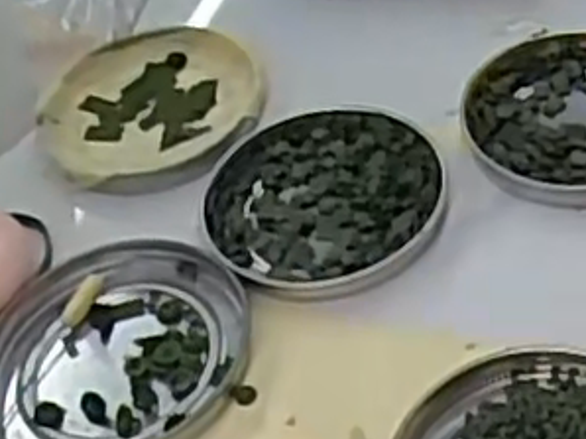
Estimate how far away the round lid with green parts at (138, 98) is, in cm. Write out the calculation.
Opposite edges: (39, 141), (264, 77)
Real size ~ 8.6 cm
Size in pixels = sqrt((264 - 39)**2 + (141 - 77)**2) = 234 px
Focal length ~ 1250 px
Distance = focal length * real size / size in pixels = 1250 * 8.6 / 234 = 45.9 cm
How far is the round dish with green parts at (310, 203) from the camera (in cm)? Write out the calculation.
Opposite edges: (201, 203), (446, 203)
Real size ~ 8.0 cm
Size in pixels = 446 - 201 = 245 px
Distance = focal length * real size / size in pixels = 1250 * 8.0 / 245 = 40.8 cm
